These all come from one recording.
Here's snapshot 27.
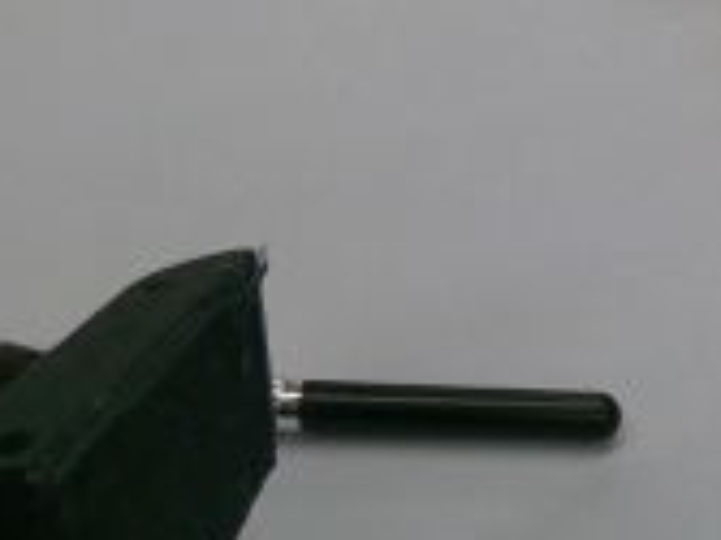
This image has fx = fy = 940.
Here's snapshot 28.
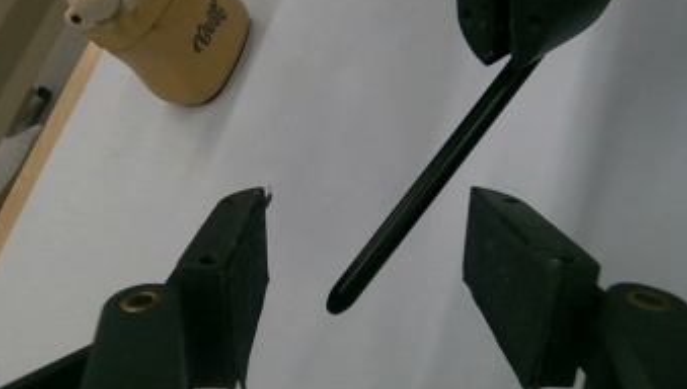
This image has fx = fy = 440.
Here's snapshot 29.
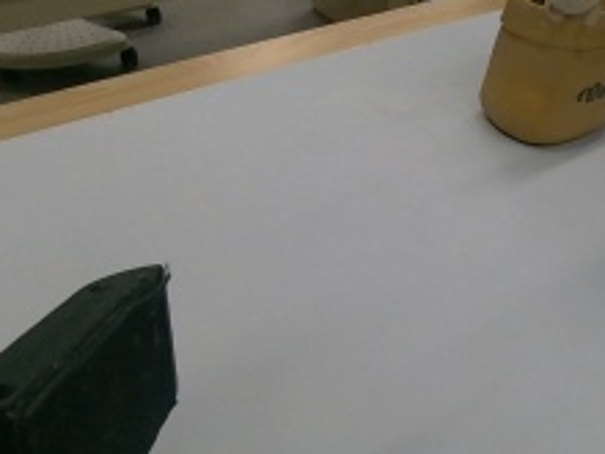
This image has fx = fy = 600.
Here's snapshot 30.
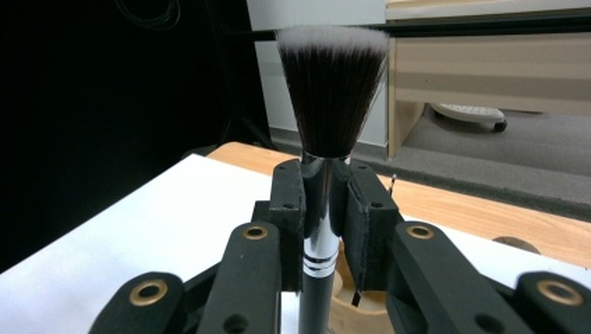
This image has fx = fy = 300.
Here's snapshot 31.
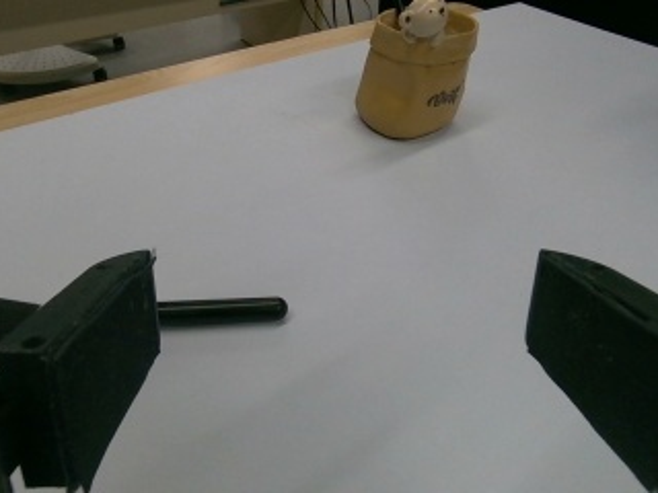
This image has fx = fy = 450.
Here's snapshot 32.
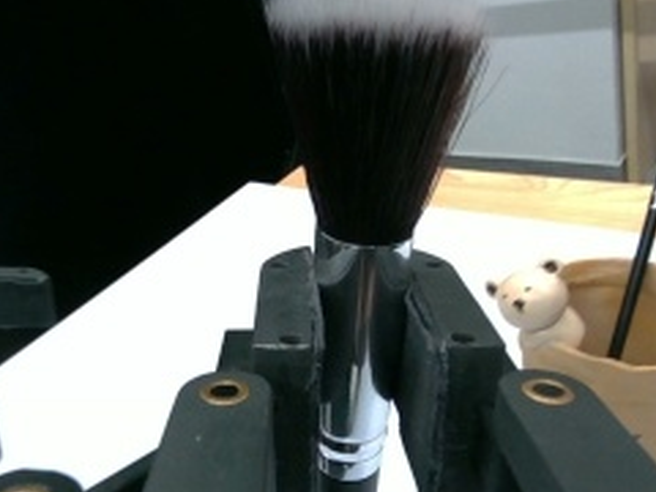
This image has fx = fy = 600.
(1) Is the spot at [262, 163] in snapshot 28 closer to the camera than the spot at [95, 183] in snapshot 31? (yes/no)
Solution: Yes.
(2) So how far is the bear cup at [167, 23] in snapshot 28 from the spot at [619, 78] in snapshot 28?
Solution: 8.6 inches.
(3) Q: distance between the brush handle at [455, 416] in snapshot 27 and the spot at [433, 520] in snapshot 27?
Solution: 0.9 inches.
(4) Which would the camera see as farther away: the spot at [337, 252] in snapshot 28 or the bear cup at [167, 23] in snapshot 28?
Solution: The bear cup at [167, 23] in snapshot 28.
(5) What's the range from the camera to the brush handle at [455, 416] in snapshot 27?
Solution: 8.6 inches.
